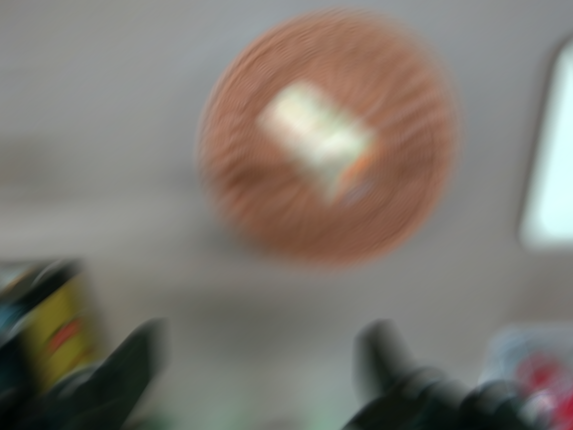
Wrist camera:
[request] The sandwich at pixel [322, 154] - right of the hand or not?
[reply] yes
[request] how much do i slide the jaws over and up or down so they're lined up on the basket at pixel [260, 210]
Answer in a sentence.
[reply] The move is 0.025m to the left and 0.013m up.
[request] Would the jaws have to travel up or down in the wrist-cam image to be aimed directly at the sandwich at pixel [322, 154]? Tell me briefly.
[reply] Up, in the camera frame.
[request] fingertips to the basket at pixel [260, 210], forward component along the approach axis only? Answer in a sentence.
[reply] It's 0.308m.
